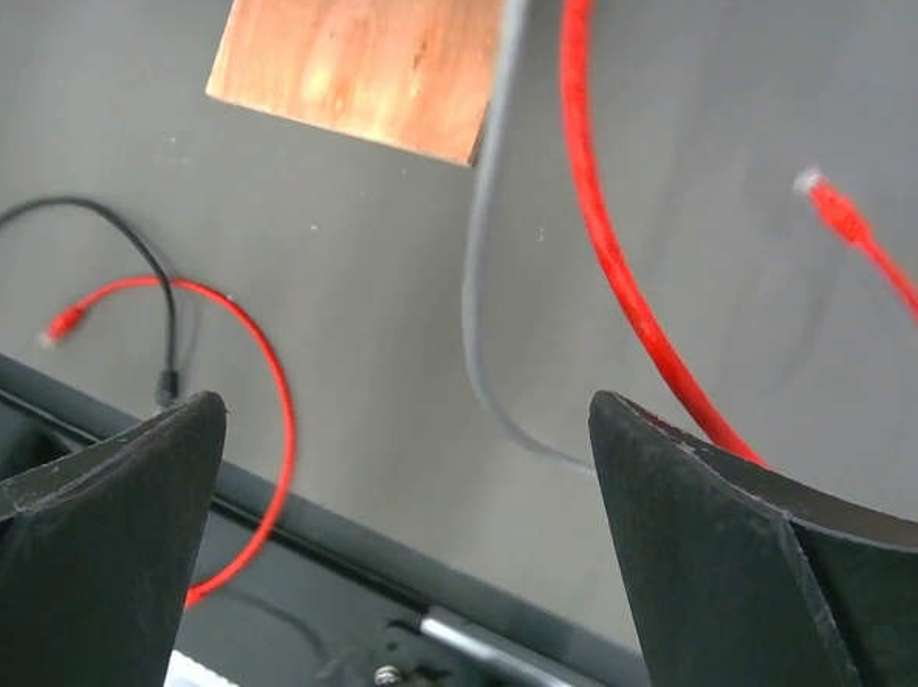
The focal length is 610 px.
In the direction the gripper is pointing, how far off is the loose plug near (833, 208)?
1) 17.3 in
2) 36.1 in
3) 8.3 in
3
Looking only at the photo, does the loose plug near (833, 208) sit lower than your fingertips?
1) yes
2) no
2
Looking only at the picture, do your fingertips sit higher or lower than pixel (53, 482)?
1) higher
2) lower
1
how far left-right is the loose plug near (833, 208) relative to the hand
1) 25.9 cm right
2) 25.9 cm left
1
